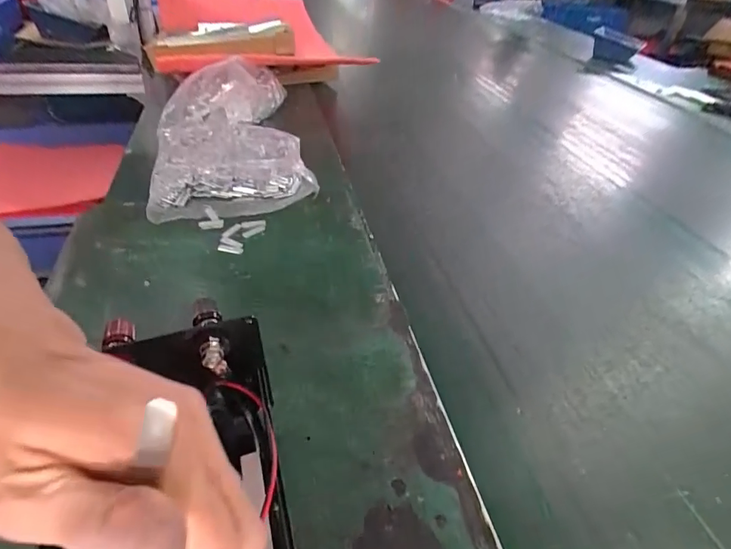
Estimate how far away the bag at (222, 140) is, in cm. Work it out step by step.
Edges: (149, 185), (319, 185)
True size: about 21.4 cm
Apparent size = 319 - 149 = 170 px
Focal length: about 450 px
Depth = focal length * true size / apparent size = 450 * 21.4 / 170 = 56.6 cm
